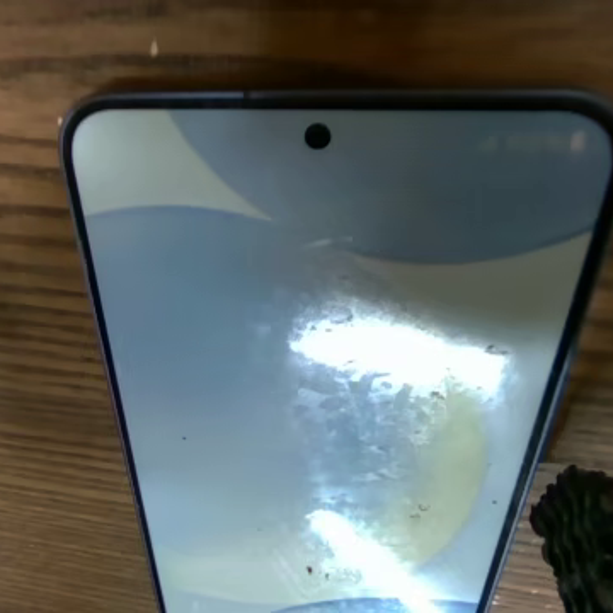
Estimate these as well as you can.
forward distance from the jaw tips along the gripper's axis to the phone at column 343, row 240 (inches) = 0.3
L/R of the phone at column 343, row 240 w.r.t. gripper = right
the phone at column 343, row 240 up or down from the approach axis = up
